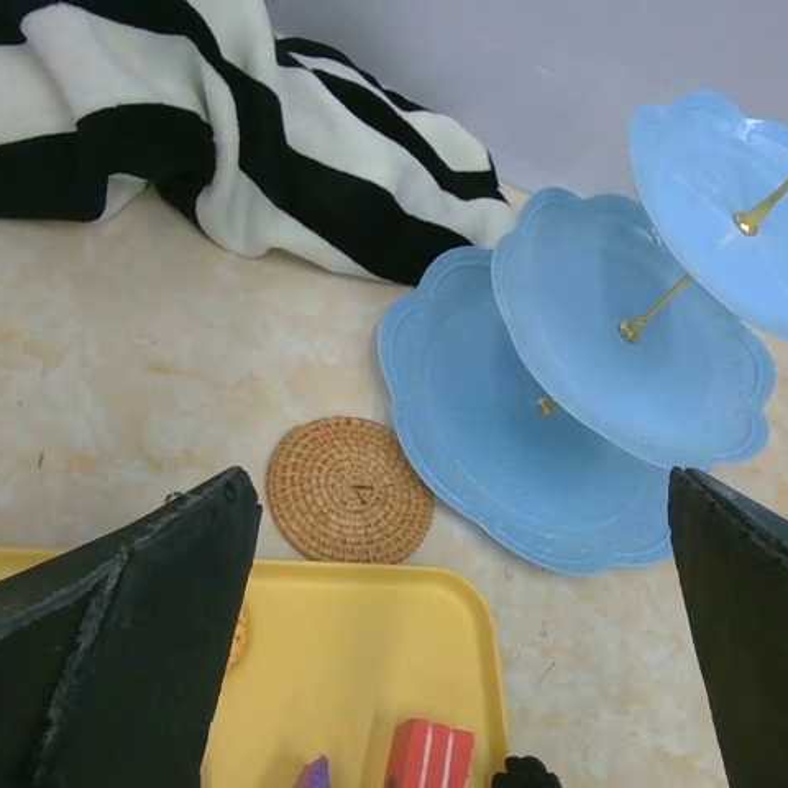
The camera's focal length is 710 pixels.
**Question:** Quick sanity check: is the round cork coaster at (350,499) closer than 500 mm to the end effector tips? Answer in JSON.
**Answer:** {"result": true}

